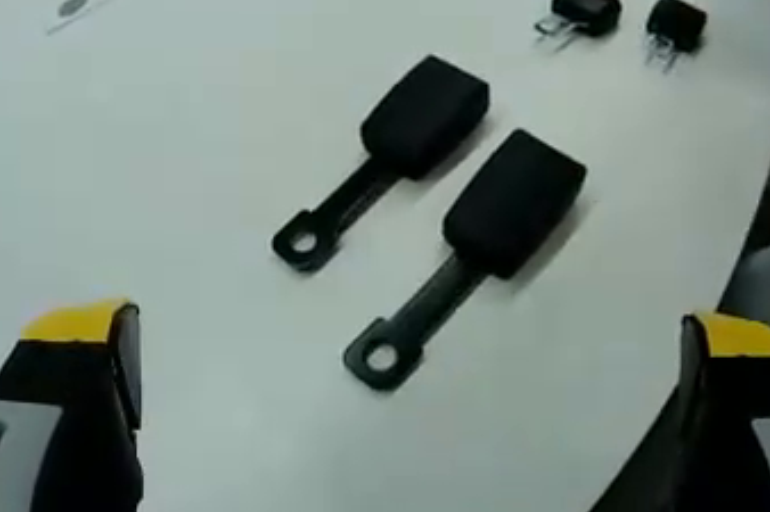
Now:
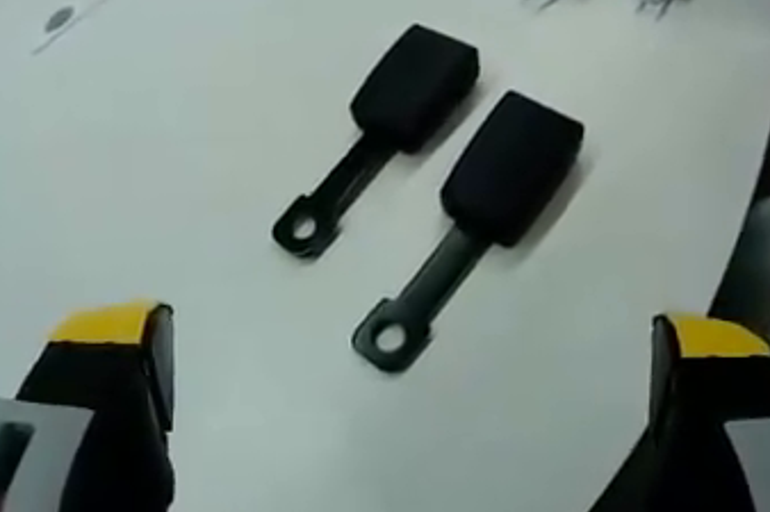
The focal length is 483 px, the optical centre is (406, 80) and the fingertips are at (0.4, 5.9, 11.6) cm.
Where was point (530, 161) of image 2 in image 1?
[532, 197]
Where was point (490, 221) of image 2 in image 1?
[489, 253]
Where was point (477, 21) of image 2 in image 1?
[490, 57]
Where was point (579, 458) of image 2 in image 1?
[557, 485]
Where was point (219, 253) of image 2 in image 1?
[215, 260]
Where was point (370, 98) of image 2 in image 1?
[380, 123]
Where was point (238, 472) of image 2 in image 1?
[214, 474]
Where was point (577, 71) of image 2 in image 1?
[583, 115]
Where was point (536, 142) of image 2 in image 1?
[539, 180]
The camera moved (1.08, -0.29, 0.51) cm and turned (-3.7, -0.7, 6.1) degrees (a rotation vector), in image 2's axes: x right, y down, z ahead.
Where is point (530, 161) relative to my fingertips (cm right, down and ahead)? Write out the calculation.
Match in image 1: (532, 197)
Lens distortion: too large to triangulate
Depth: about 22.5 cm
Right of the camera: about 6.0 cm
Down from the camera: about 3.9 cm
Offset = (right, down, depth) - fingertips = (6.0, 3.9, 22.5) - (0.4, 5.9, 11.6) = (5.6, -2.0, 10.9) cm
Would closing now pinch that exact spot? no
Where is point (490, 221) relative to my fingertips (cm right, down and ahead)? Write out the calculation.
Match in image 1: (489, 253)
Lens distortion: too large to triangulate
Depth: about 21.5 cm
Right of the camera: about 3.9 cm
Down from the camera: about 6.5 cm
Offset = (right, down, depth) - fingertips = (3.9, 6.5, 21.5) - (0.4, 5.9, 11.6) = (3.5, 0.6, 9.9) cm
Would closing now pinch that exact spot? no
